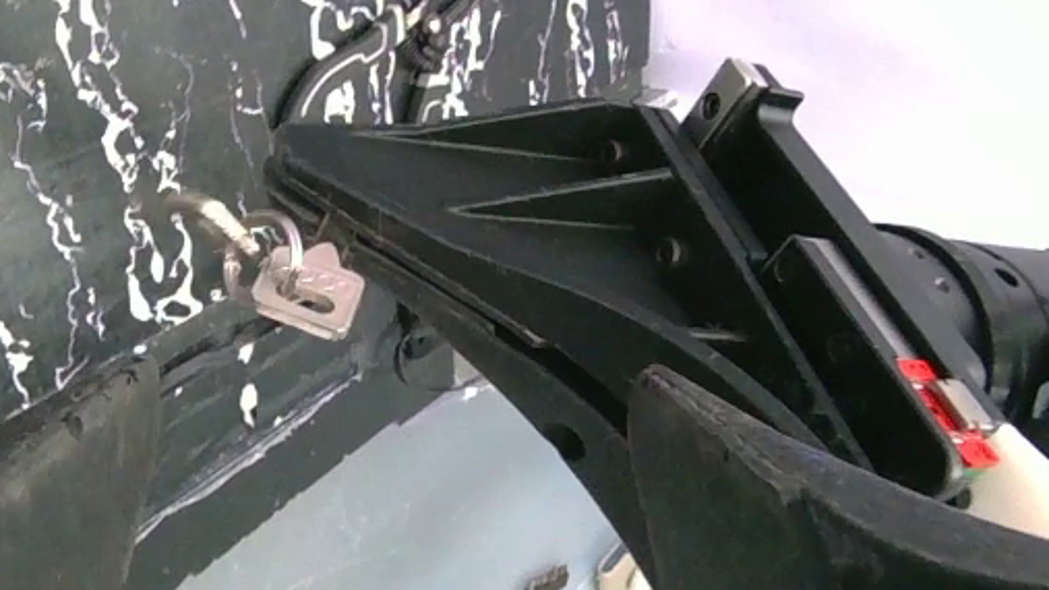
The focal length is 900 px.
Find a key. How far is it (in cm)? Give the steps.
Location: (307, 297)
Edges: (261, 266), (359, 304)
Size in the image = sqrt((359 - 261)^2 + (304 - 266)^2) = 105 px
Physical size: about 1.9 cm
Distance from the camera = focal length * physical size / size in the image = 900 * 1.9 / 105 = 16.3 cm
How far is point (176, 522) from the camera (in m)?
0.492
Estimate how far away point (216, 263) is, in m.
0.470
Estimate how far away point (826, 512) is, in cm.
8.3
